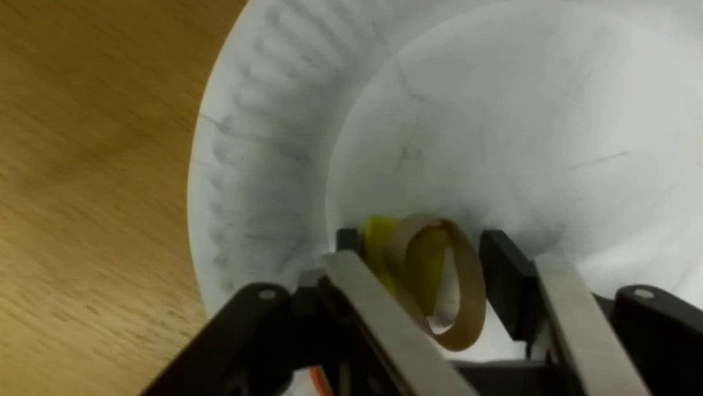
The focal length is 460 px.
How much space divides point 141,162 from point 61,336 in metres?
0.078

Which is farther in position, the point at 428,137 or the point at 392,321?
the point at 428,137

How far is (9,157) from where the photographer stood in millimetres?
164

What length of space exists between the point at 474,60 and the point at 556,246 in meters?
0.074

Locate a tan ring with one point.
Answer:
[471,299]

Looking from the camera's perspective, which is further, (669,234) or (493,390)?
(669,234)

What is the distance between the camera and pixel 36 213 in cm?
16.8

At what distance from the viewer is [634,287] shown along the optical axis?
0.415 ft

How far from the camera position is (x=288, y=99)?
15.3 cm

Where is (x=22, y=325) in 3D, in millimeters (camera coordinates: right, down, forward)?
(-128, 50, 177)

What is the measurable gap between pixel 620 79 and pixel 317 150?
0.344ft

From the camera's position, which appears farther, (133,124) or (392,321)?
(133,124)

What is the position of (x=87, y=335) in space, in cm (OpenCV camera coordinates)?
(-10.3, 5.4, 17.9)

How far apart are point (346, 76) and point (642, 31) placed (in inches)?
3.83

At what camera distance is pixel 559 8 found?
0.154 m

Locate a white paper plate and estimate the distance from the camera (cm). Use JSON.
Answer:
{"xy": [518, 90], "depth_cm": 16.0}

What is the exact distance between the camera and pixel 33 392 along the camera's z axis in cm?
18.3

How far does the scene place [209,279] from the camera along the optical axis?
165mm

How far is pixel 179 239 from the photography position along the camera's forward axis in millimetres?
171
